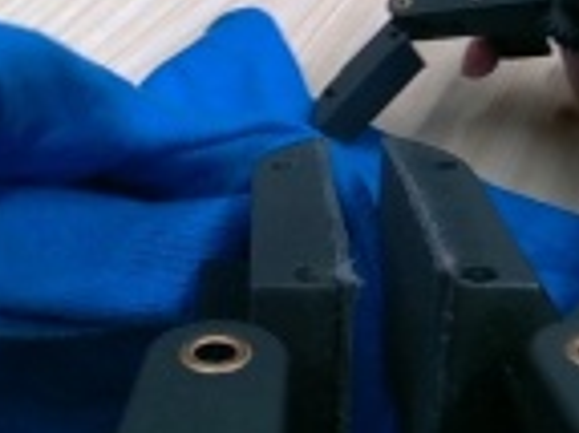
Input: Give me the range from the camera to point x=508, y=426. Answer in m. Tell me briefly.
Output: Point x=508, y=426 appears at a camera distance of 0.080 metres.
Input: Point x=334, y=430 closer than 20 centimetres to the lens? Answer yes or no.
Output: yes
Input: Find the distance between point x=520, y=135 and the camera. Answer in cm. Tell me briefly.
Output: In this image, the depth of point x=520, y=135 is roughly 30.8 centimetres.
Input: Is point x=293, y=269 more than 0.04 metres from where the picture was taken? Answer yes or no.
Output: yes
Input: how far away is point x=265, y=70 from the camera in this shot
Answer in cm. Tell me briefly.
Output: The range from the camera to point x=265, y=70 is 29.0 centimetres.
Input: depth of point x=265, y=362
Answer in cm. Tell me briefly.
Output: The camera is separated from point x=265, y=362 by 6.9 centimetres.
